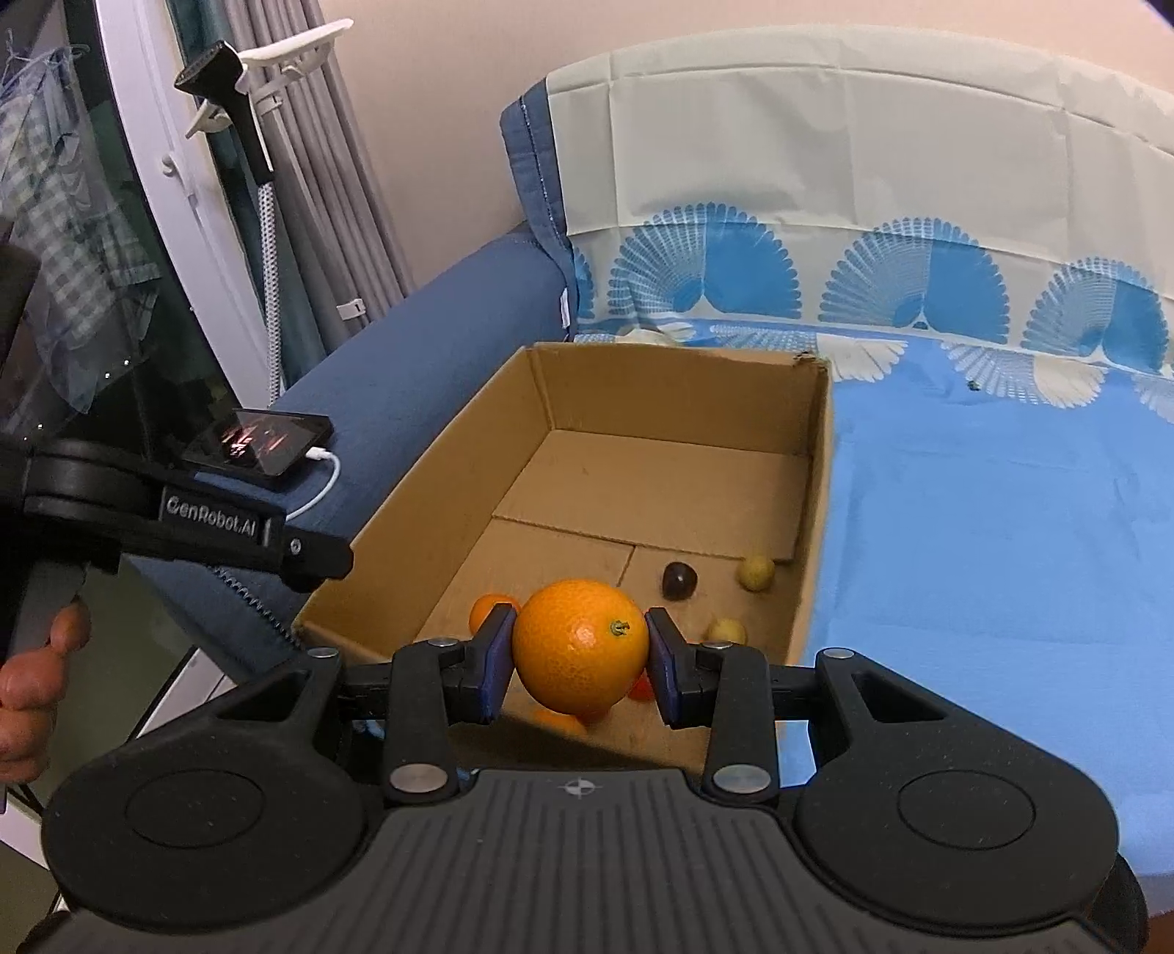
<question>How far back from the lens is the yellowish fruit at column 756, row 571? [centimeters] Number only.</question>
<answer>36.5</answer>
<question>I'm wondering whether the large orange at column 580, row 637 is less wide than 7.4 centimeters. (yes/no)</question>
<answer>yes</answer>
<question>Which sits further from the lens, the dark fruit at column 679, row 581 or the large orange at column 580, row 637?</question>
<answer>dark fruit</answer>
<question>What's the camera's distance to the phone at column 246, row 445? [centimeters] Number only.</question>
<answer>39.5</answer>
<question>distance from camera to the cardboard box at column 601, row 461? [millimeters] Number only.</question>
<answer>513</answer>
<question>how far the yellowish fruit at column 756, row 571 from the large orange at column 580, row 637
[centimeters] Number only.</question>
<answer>27.6</answer>
